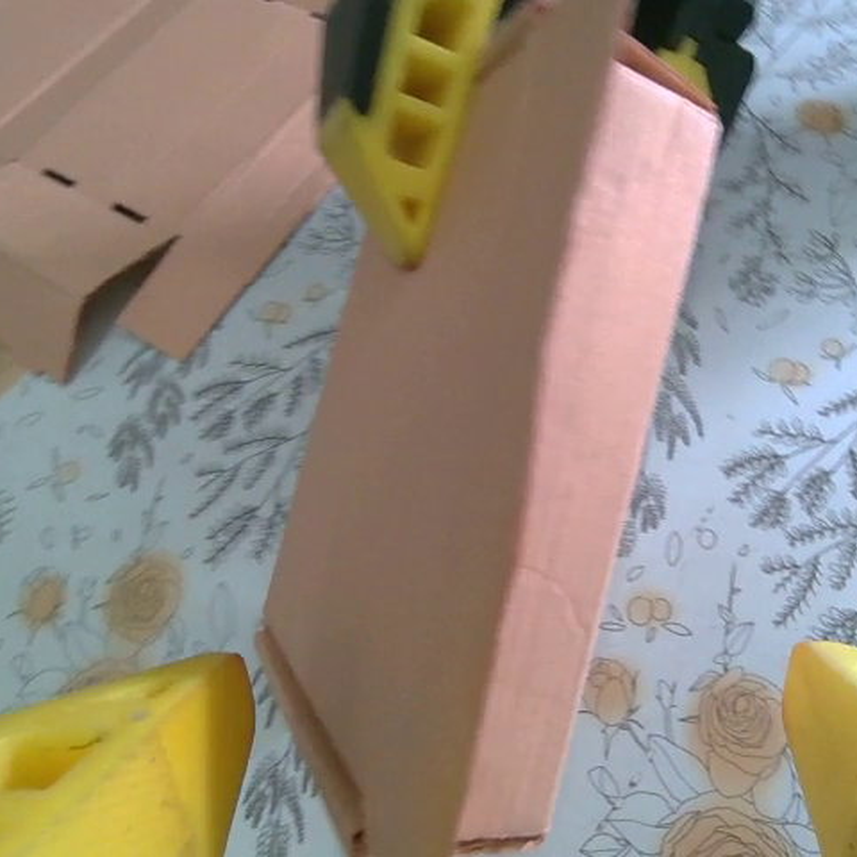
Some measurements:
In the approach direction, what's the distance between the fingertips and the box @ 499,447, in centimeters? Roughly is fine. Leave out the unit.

2

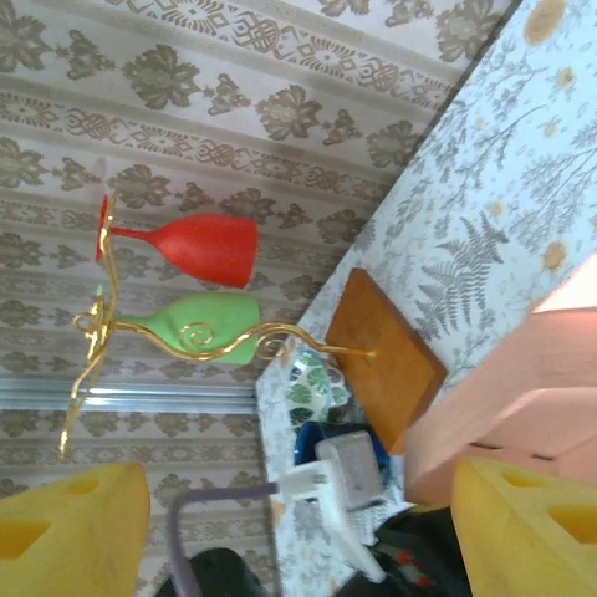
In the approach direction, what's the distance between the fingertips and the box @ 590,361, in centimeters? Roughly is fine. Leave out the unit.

9

